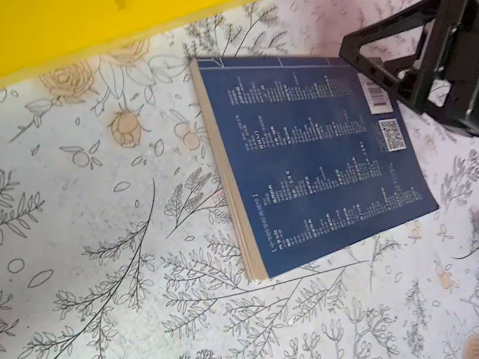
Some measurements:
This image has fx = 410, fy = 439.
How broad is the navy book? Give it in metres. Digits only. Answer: 0.131
